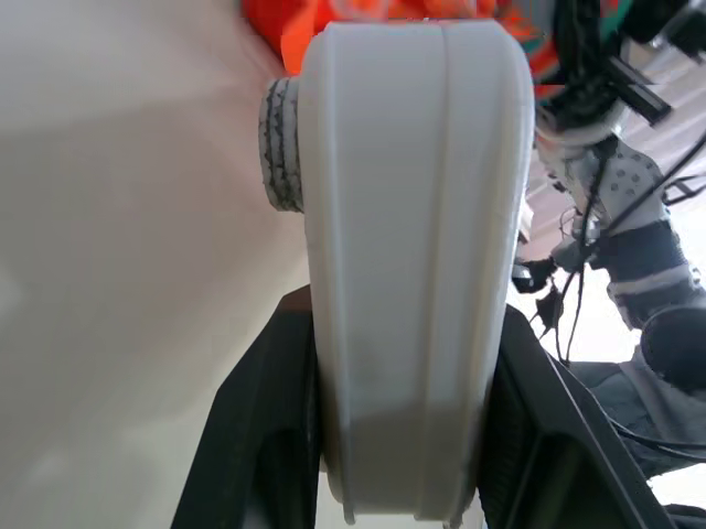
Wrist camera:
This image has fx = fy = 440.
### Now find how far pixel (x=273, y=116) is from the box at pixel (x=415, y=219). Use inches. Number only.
1.1

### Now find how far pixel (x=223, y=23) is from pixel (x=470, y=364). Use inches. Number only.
14.0

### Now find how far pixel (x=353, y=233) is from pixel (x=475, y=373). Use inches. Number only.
1.1

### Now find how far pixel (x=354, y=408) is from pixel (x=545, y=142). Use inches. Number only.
12.9

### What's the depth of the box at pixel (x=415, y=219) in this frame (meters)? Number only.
0.060

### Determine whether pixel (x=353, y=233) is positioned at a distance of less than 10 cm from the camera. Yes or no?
Yes

